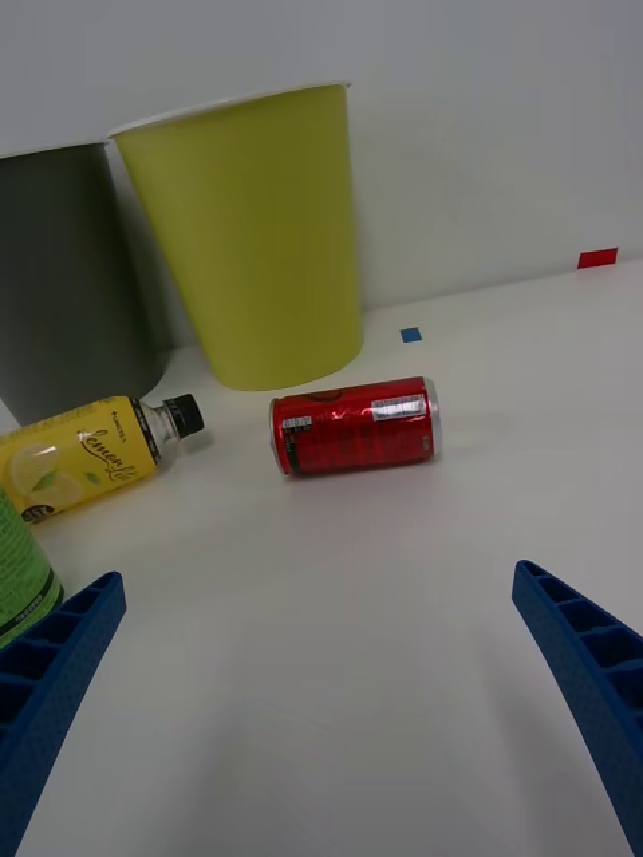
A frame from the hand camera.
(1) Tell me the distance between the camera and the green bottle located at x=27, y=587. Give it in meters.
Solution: 0.260 m.
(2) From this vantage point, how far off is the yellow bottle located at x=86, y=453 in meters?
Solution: 0.353 m.
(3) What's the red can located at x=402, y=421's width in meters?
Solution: 0.052 m.
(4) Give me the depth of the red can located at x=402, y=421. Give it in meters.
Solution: 0.320 m.
